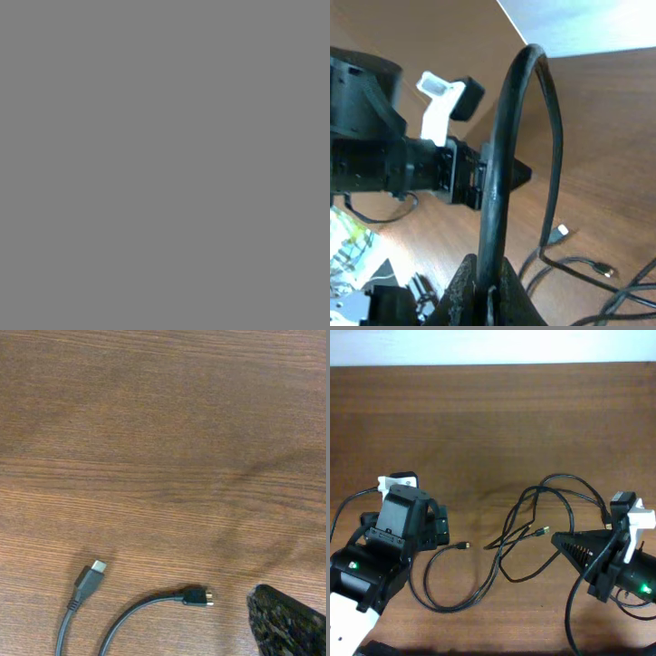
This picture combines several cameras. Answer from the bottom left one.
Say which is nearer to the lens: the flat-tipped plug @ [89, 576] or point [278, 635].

point [278, 635]

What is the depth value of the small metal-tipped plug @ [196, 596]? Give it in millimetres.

276

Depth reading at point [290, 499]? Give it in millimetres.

317

